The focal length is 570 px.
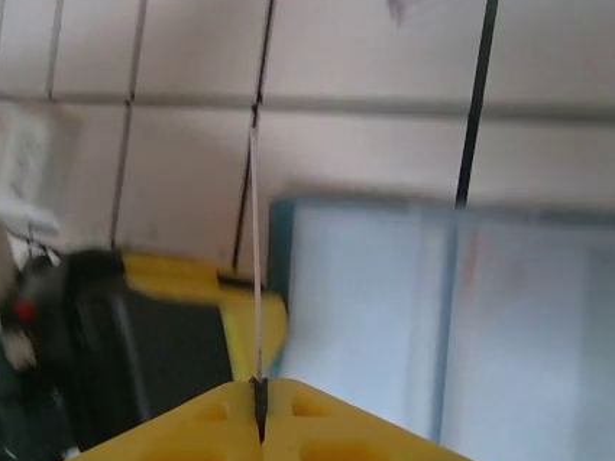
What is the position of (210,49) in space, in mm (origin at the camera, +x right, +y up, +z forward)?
(-48, 89, 274)

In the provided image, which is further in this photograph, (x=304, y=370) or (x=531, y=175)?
(x=304, y=370)

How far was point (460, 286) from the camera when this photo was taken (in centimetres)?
19.6

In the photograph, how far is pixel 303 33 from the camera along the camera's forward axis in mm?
239

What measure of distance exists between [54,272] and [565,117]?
6.98 inches

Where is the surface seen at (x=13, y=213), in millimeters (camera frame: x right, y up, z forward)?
(-93, 5, 173)

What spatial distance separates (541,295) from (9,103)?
395 mm

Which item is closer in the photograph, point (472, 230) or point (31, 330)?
point (31, 330)

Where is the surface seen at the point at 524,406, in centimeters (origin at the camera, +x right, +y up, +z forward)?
(6.5, -5.3, 18.3)

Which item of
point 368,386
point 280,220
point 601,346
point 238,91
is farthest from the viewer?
point 238,91

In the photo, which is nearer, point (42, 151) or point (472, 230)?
point (42, 151)

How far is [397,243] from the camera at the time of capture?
0.689ft

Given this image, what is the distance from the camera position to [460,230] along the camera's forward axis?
19.6 centimetres

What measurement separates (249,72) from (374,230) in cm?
9.7

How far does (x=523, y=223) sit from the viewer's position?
184 millimetres

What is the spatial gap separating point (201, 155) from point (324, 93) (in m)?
0.08

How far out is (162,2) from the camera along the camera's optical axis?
299 mm

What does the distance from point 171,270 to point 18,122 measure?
87 mm

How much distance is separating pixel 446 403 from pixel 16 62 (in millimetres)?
386

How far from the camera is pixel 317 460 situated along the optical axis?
71 millimetres

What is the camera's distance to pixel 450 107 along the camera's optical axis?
0.652 feet

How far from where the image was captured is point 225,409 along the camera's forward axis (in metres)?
0.08

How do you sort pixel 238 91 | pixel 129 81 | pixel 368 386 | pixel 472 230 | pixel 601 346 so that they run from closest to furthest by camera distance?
1. pixel 601 346
2. pixel 472 230
3. pixel 368 386
4. pixel 238 91
5. pixel 129 81
